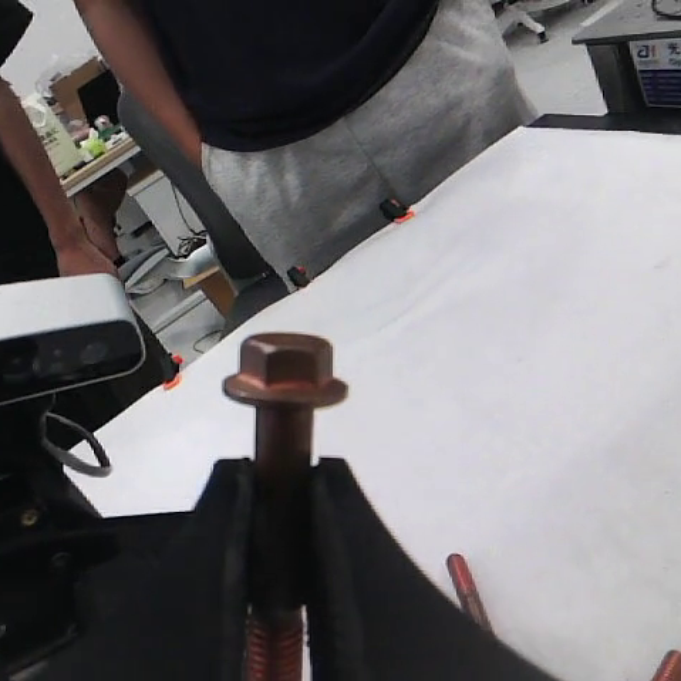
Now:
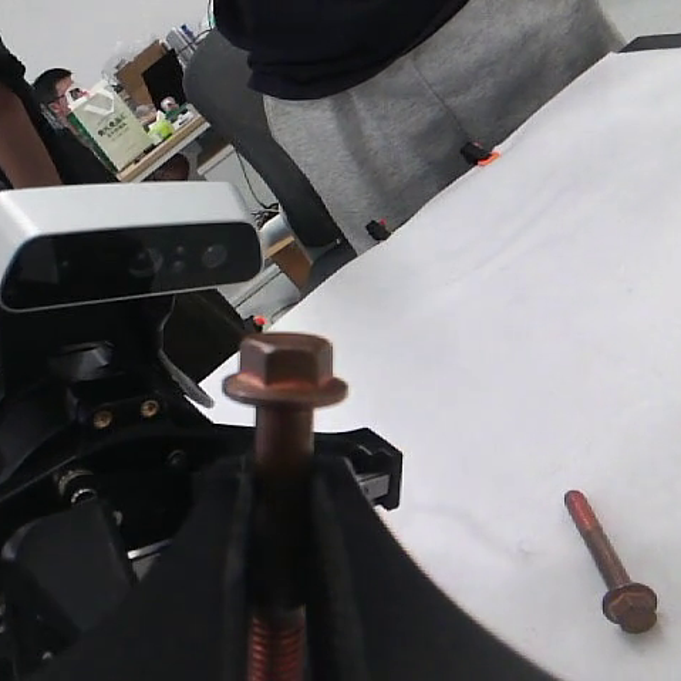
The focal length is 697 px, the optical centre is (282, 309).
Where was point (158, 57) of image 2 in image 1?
[95, 75]
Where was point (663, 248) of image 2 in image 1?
[551, 322]
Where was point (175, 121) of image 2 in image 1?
[108, 140]
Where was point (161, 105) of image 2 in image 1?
[95, 123]
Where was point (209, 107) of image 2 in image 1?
[143, 136]
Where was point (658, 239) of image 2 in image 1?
[548, 313]
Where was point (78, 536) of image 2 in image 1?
moved
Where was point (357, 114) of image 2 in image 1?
[291, 168]
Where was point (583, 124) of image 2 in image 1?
[493, 194]
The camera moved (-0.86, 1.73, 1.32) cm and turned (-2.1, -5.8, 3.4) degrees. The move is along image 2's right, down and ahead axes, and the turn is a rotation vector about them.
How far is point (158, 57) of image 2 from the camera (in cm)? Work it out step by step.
In image 1: (95, 75)
Lens distortion: small
Without the rotation = (95, 75) rotated by (2.1, 5.8, -3.4) degrees = (153, 61)
Parallax in x = 153 - 158 = -5 px, too small to triangulate
Depth: about 312.2 cm
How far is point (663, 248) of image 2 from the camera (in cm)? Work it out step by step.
In image 1: (551, 322)
Lens distortion: small
Without the rotation = (551, 322) rotated by (2.1, 5.8, -3.4) degrees = (635, 278)
Parallax in y = 278 - 248 = 30 px
Pixels from centre = 278 - 309 = -31 px
Depth = (focal length * move down - pixels from centre * move ahead) / parallax = (697 * 1.73 - (-31) * 1.32) / 30 = (1205.81 - (-40.92)) / 30 = 1246.73 / 30 = 41.6 cm
